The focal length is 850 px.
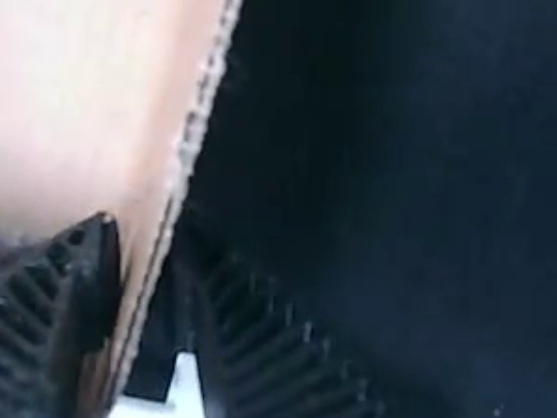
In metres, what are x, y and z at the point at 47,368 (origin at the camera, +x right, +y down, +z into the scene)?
(-0.027, 0.019, 0.101)

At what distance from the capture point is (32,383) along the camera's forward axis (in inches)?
3.86

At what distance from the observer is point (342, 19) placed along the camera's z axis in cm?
14.0

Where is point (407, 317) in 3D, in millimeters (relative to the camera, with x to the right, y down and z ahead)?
(22, 19, 154)

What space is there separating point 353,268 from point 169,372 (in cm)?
3.7

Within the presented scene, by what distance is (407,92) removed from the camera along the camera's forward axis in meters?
0.143

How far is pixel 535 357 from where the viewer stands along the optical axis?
0.514ft

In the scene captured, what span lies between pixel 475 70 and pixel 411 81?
1.0 cm

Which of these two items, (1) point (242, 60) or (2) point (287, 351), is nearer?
(2) point (287, 351)

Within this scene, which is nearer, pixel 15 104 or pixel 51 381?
pixel 51 381

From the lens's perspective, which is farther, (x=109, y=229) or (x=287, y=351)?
(x=109, y=229)

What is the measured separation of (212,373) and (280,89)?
5.7cm

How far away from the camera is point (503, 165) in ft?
0.485

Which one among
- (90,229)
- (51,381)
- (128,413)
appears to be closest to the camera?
(51,381)

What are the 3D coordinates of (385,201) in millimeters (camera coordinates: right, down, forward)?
(18, -1, 148)

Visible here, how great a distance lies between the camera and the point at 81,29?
0.133m

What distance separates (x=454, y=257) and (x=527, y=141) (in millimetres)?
23

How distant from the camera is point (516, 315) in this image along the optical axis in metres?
0.155

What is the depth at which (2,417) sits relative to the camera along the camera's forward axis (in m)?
0.093

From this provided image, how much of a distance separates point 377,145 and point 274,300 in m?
0.043

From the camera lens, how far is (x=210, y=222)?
14.7 cm

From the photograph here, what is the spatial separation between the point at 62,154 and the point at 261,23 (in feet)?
0.131

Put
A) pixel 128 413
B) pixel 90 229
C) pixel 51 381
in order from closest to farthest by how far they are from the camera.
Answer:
pixel 51 381 → pixel 90 229 → pixel 128 413
